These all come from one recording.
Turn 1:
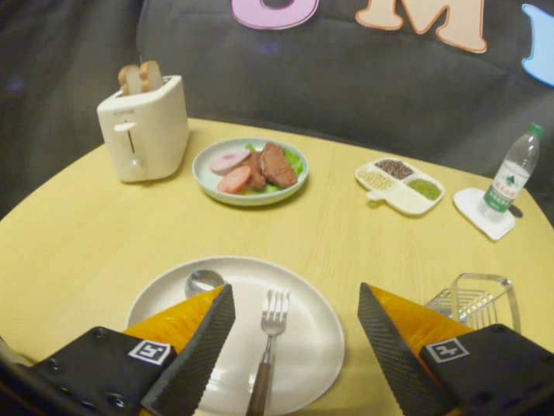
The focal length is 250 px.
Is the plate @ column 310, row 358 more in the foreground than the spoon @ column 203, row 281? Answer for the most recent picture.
Yes.
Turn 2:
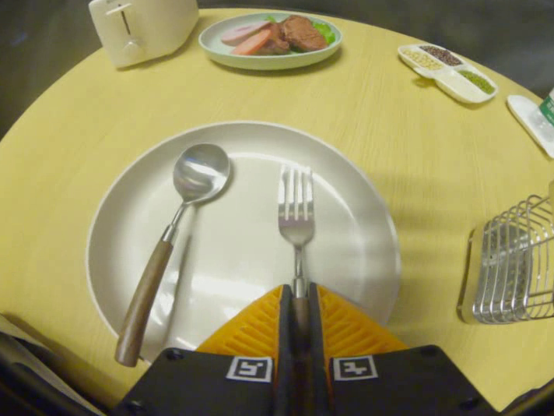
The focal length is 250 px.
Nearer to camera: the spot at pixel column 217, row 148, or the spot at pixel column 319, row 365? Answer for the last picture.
spot at pixel column 319, row 365
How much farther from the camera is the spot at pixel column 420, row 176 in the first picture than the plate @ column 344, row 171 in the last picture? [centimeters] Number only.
27.5
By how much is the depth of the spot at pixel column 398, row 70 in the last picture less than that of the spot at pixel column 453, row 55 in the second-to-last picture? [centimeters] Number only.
9.5
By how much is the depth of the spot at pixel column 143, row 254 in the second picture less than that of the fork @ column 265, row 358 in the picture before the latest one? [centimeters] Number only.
3.3
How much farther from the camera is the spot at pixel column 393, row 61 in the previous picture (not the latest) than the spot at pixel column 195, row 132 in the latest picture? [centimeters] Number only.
26.2
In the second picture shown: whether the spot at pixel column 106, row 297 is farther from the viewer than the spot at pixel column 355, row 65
No.
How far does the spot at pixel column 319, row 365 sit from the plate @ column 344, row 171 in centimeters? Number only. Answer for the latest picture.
15.5
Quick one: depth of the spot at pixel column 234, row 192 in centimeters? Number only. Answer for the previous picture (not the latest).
39.9
